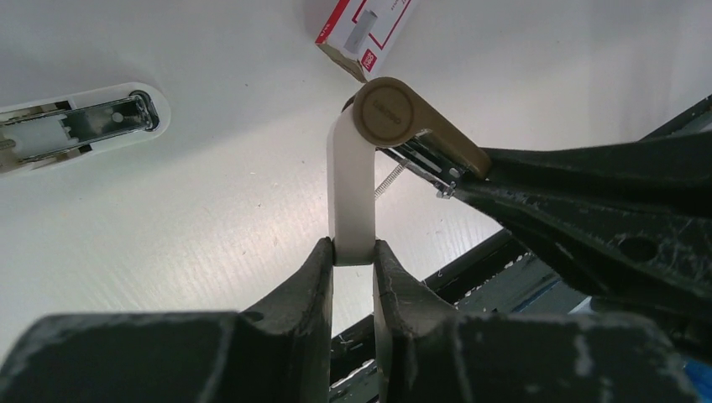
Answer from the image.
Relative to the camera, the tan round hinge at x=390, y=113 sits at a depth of one hundred thirty-four millimetres.
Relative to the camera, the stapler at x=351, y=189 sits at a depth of one hundred thirty-four millimetres.
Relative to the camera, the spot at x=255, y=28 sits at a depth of one hundred ninety-one millimetres.
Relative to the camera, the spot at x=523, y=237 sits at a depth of one hundred fifty-six millimetres.
